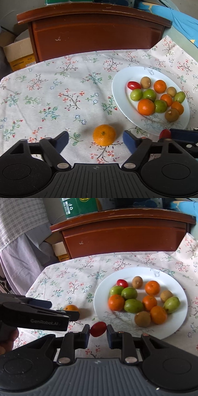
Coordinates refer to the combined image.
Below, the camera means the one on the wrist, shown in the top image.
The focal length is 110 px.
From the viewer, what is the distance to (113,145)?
0.169 meters

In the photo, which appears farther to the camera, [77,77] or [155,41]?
[155,41]

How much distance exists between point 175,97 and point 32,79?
351 mm

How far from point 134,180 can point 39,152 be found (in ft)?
0.259

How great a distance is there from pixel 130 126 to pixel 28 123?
0.186 meters

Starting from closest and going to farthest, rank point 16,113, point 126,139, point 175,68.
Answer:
point 126,139 < point 16,113 < point 175,68

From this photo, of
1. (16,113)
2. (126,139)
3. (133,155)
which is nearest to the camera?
(133,155)

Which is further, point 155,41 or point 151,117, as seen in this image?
point 155,41

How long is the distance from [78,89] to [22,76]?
0.551ft

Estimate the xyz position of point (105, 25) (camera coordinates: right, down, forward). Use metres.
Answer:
(0.020, -0.205, 0.268)

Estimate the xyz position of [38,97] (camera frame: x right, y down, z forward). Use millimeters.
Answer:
(-129, -5, 218)

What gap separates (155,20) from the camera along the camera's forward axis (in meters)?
0.274

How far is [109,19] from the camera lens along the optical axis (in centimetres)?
25.6

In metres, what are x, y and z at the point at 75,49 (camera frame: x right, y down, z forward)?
(-0.067, -0.142, 0.300)

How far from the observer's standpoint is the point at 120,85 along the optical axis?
24.2 centimetres

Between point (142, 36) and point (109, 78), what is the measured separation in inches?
8.63

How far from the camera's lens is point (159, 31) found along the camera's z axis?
33.0 cm

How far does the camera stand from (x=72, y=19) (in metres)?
0.226

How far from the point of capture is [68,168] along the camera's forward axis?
0.057 meters

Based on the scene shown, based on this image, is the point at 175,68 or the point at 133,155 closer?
the point at 133,155

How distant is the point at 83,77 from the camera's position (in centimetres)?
26.4

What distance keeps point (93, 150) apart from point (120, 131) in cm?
5.6

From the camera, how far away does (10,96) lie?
20.9 cm
